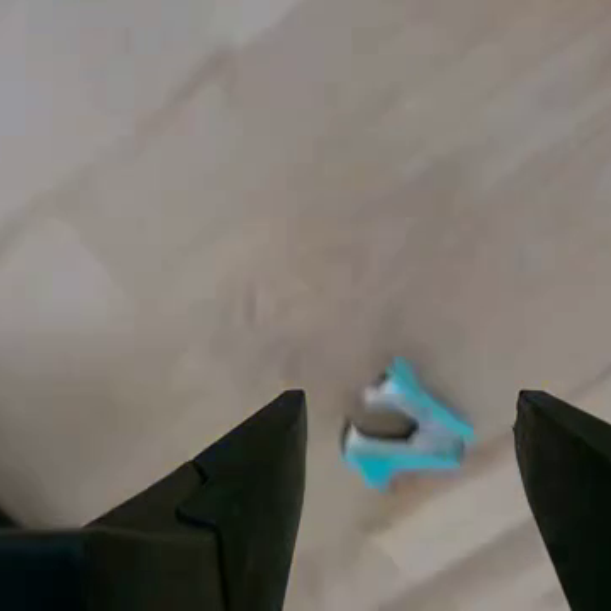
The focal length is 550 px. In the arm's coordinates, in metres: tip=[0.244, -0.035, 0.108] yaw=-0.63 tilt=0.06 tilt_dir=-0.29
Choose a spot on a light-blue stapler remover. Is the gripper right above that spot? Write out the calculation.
Light-blue stapler remover: pixel (401, 435)
Spot straight below the gripper: (366, 266)
Error right in the image ≈ 0.013 m
Error up in the image ≈ -0.066 m
Image right, in the arm's axes = (cos(yaw), sin(yaw)) = (cos(-0.63), sin(-0.63)) = (0.808, -0.589)
Image up, in the arm's axes = (-sin(yaw), cos(yaw)) = (0.589, 0.808)
Move = error right × image right + error up × image up = 0.013 × (0.808, -0.589) + (-0.066) × (0.589, 0.808) = (-0.028, -0.061) m
Target = tip + move = (0.244, -0.035) + (-0.028, -0.061) = (0.216, -0.096) m
Distance to move = √((-0.028)² + (-0.061)²) = 0.067 m
Lined up (within 0.02 m)? 0.067 ≥ 0.02, so no
